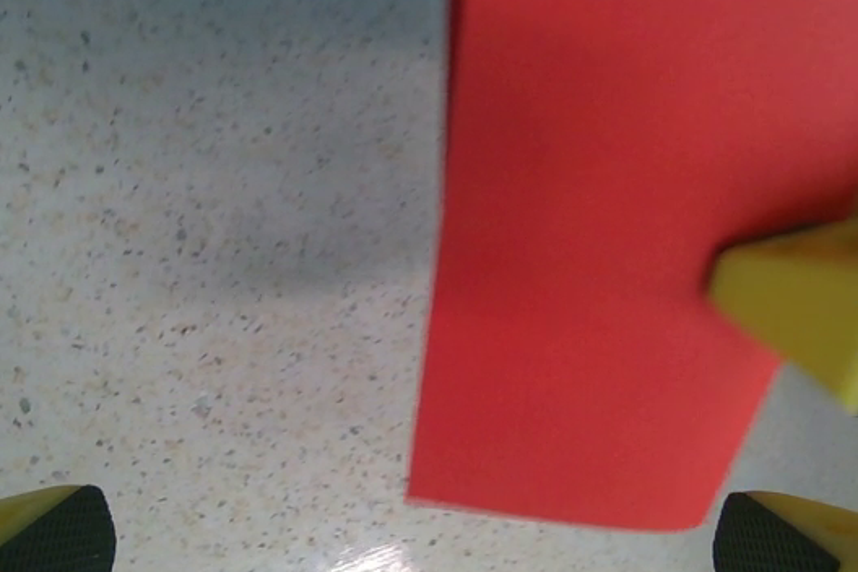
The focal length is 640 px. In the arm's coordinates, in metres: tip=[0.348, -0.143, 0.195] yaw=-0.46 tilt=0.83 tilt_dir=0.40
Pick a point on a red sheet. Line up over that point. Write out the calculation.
Red sheet: pixel (680, 69)
Where the gripper would land: (136, 419)
Offset right in the picture ≈ 0.058 m
Offset up in the picture ≈ 0.081 m
Picture right, in the arm's axes = (cos(yaw), sin(yaw)) = (cos(-0.46), sin(-0.46)) = (0.896, -0.444)
Picture up, in the arm's axes = (-sin(yaw), cos(yaw)) = (0.444, 0.896)
Move = offset right × picture right + offset up × picture up = 0.058 × (0.896, -0.444) + 0.081 × (0.444, 0.896) = (0.088, 0.047) m
Target = tip + move = (0.348, -0.143) + (0.088, 0.047) = (0.436, -0.096) m
Distance to move = √(0.088² + 0.047²) = 0.100 m
Lined up before the move (within 0.02 m)? 0.100 ≥ 0.02, so no
